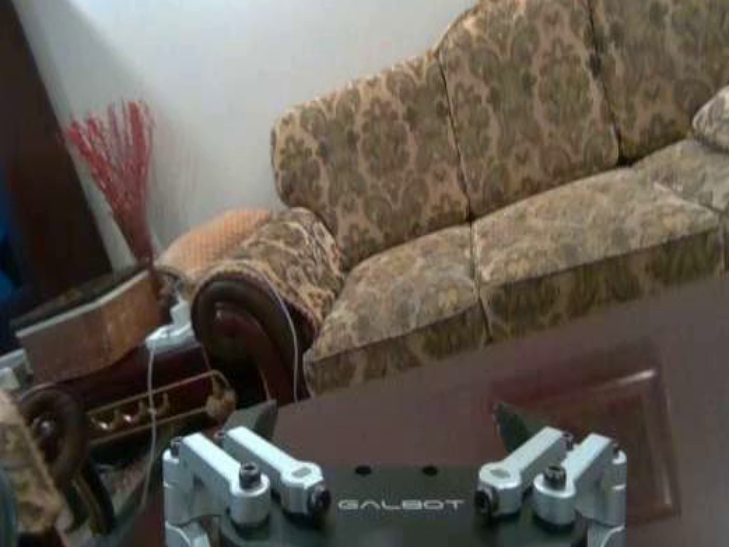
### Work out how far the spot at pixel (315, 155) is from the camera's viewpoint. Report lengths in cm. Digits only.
183.7

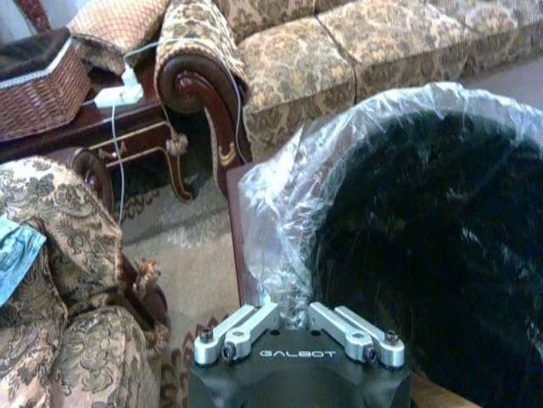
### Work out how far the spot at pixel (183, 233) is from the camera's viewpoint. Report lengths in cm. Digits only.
150.3

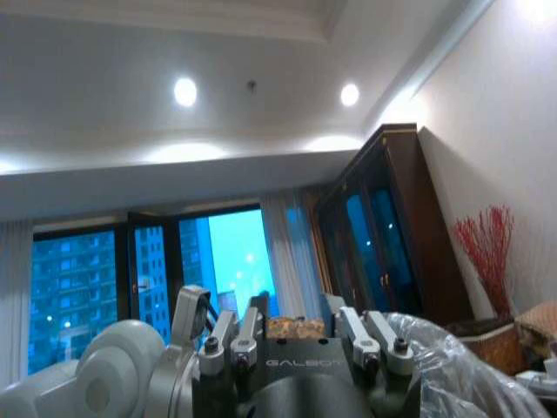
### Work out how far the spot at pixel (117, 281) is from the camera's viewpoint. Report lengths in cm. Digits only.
281.7

